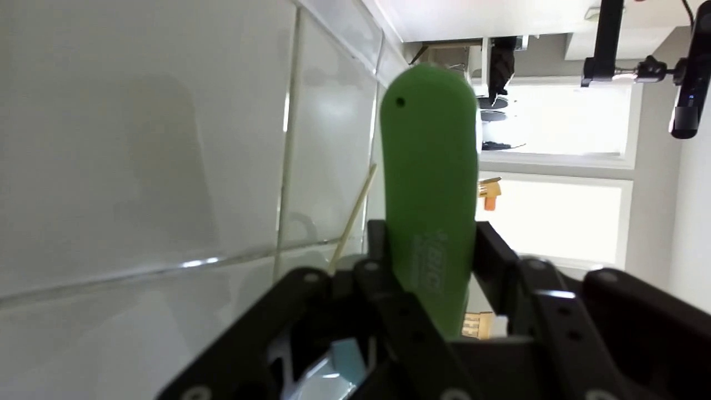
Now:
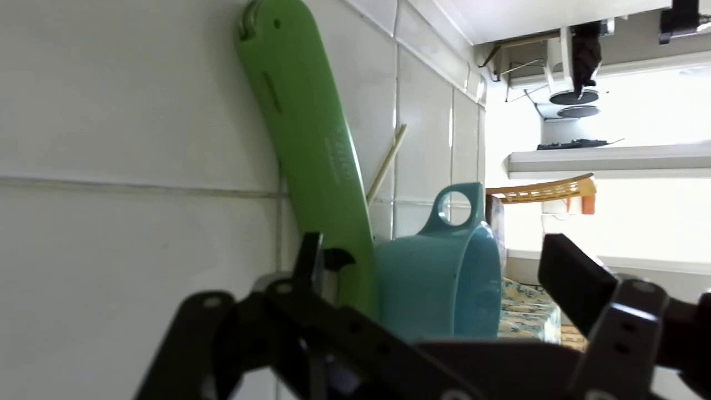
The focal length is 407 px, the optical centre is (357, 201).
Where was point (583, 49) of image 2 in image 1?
[500, 60]
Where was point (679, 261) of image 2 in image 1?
[560, 257]
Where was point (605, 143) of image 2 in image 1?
[509, 147]
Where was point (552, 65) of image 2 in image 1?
[471, 71]
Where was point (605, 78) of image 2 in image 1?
[515, 88]
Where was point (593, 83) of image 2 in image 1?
[505, 92]
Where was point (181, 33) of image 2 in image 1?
[204, 97]
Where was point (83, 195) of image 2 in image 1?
[105, 293]
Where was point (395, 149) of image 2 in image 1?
[369, 185]
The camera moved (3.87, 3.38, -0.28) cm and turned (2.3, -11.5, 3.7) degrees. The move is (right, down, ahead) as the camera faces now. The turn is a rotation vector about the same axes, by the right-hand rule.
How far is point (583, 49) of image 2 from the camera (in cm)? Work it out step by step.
Match in image 1: (500, 60)
Lens distortion: small
Without the rotation = (500, 60) rotated by (-2.3, 11.5, -3.7) degrees = (587, 53)
Disparity in x = 587 - 583 = 4 px, too small to triangulate
Estimated depth ≈ 390.5 cm
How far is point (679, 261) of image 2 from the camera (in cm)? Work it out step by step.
Match in image 1: (560, 257)
Lens distortion: small
Without the rotation = (560, 257) rotated by (-2.3, 11.5, -3.7) degrees = (681, 265)
Disparity in y = 265 - 261 = 4 px, too small to triangulate
Estimated depth ≈ 409.8 cm
